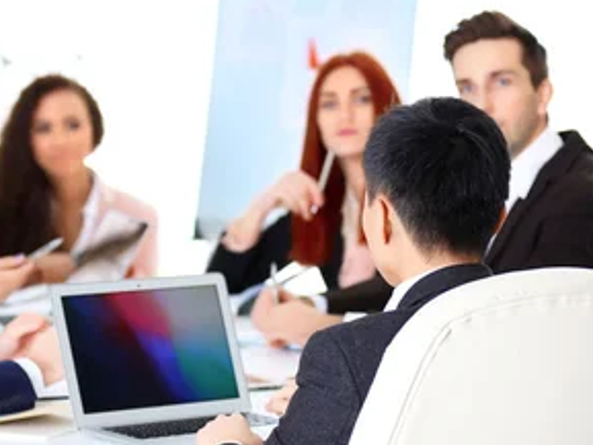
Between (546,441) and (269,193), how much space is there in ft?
10.4

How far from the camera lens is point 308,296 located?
3.95 metres

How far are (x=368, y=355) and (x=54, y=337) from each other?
3.58 ft

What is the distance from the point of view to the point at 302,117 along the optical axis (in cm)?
528

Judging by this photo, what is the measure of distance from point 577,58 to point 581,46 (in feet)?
0.19

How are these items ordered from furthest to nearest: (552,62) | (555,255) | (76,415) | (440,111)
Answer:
(552,62) → (555,255) → (76,415) → (440,111)

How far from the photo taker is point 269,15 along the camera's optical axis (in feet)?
17.5

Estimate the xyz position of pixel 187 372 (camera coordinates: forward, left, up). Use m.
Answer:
(2.58, 0.18, -0.24)

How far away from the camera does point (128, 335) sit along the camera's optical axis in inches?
100

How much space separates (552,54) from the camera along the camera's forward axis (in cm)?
721

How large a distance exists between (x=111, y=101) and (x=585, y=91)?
7.00 ft

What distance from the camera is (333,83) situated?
15.4 ft

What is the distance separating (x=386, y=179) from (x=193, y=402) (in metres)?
0.88

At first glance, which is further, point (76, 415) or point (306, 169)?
point (306, 169)

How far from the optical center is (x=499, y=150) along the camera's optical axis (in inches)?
72.3

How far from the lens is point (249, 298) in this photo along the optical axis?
481cm

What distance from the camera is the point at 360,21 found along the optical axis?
5.29 m

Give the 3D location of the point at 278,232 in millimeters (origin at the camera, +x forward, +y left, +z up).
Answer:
(4851, 57, -31)

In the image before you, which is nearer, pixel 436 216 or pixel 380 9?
pixel 436 216

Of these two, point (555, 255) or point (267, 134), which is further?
point (267, 134)

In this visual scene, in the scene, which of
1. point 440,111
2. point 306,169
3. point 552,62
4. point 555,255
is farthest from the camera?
point 552,62

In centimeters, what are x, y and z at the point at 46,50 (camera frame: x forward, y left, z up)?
(700, 111, 77)

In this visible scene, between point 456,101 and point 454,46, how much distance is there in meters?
1.93
